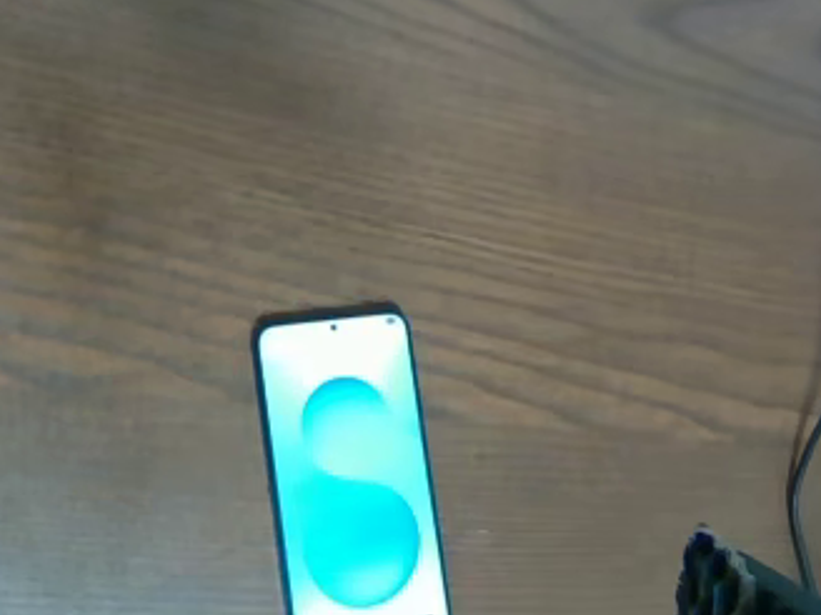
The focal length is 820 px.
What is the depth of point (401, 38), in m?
0.42
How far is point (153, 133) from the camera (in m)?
0.37
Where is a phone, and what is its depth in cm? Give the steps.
Position in the image: (331, 353)
Opposite edges: (274, 502), (430, 481)
Apparent size = sqrt((430 - 274)**2 + (502 - 481)**2) = 157 px
True size ~ 7.3 cm
Distance = focal length * true size / apparent size = 820 * 7.3 / 157 = 38.1 cm
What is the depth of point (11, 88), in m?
0.35
